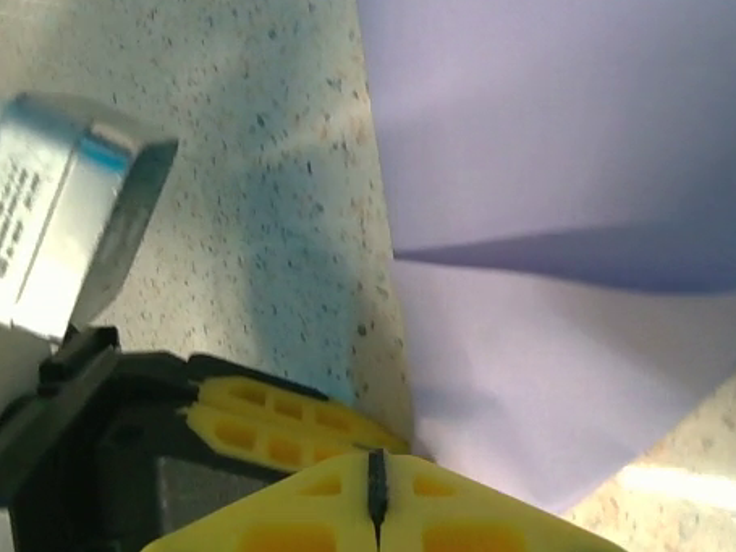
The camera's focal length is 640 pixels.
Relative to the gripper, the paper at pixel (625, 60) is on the right.
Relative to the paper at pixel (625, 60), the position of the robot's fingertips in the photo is lower.
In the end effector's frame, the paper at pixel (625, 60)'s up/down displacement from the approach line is 5 centimetres up.
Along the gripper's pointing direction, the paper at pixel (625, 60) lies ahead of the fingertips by 4 centimetres.
